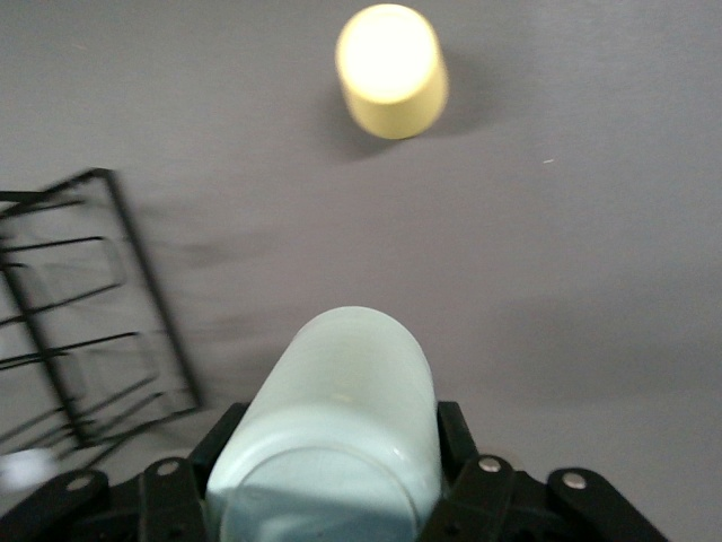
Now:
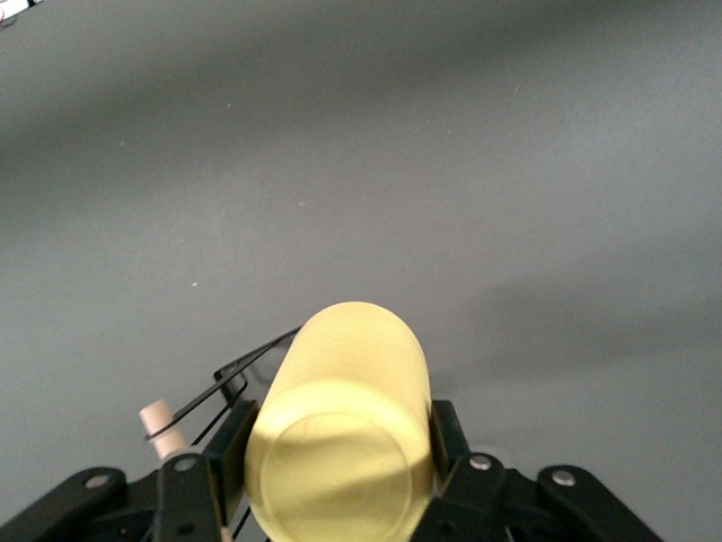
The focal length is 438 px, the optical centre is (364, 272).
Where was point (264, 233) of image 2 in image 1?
[38, 73]
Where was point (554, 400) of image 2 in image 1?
[320, 281]
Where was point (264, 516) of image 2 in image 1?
out of view
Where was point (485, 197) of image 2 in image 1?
[264, 55]
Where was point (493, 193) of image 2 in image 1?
[272, 52]
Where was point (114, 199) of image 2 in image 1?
out of view
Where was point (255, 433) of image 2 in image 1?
moved
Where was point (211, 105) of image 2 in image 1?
out of view
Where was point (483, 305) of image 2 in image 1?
[255, 174]
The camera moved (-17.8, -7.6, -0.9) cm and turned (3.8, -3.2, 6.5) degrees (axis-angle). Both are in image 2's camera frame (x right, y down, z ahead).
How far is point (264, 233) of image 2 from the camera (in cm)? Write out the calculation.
Match in image 1: (38, 73)
Lens distortion: small
Without the rotation = (38, 73) rotated by (-3.8, 3.2, -6.5) degrees = (64, 148)
Shift in x = 64 - 264 = -200 px
Pixels from centre = 64 - 364 = -300 px
Depth = (focal length * move right - pixels from centre * move ahead) / shift = (438 * (-17.8) - (-300) * (-0.9)) / (-200) = (-7796.4 - 270) / (-200) = -8066.4 / (-200) = 40.3 cm
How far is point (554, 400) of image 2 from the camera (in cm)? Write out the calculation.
Match in image 1: (320, 281)
Lens distortion: small
Without the rotation = (320, 281) rotated by (-3.8, 3.2, -6.5) degrees = (347, 314)
Shift in x = 347 - 554 = -207 px
Pixels from centre = 347 - 364 = -17 px
Depth = (focal length * move right - pixels from centre * move ahead) / shift = (438 * (-17.8) - (-17) * (-0.9)) / (-207) = (-7796.4 - 15.3) / (-207) = -7811.7 / (-207) = 37.7 cm
